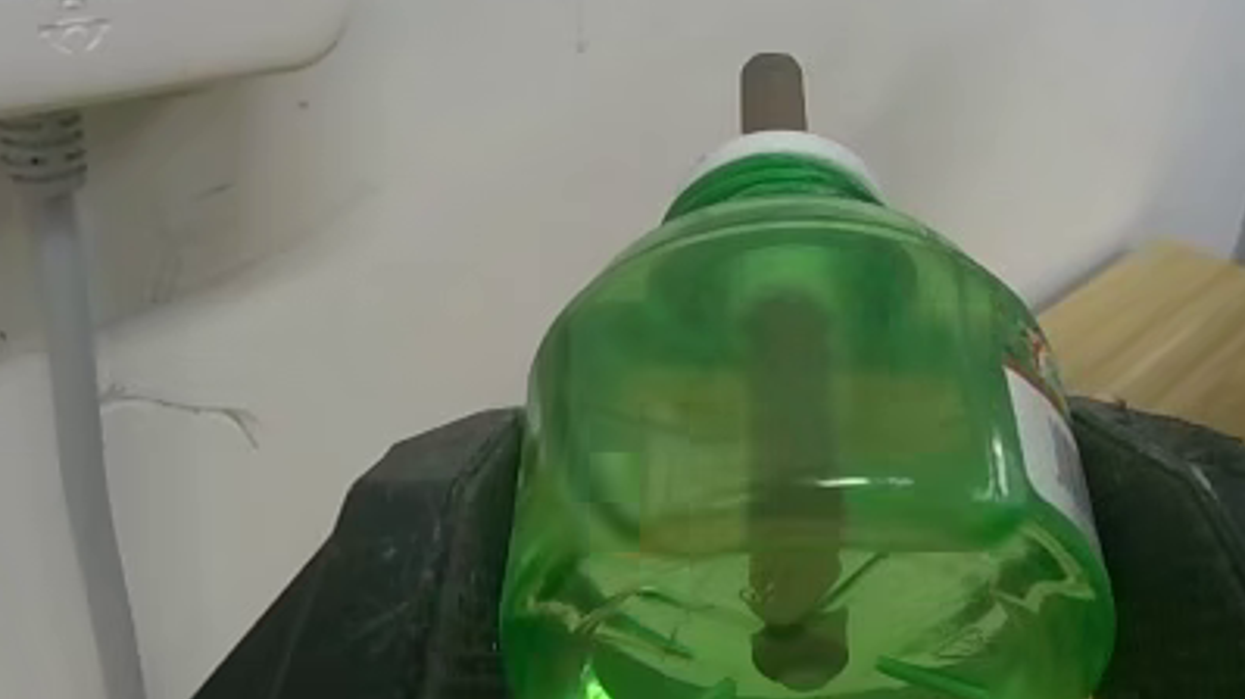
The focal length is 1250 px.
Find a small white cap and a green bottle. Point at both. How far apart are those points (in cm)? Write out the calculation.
Small white cap: at (775, 141), depth ≈ 11.8 cm
Green bottle: at (809, 578), depth ≈ 7.8 cm
Difference in the image plane ≈ 3.4 cm
Depth difference = 11.8 - 7.8 = 4.0 cm
Total distance = √(difference in the image plane² + depth difference²) = √(3.4² + 4.0²) = 5.2 cm
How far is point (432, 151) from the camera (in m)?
0.247
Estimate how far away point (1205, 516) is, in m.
0.073
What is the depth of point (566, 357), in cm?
9.1
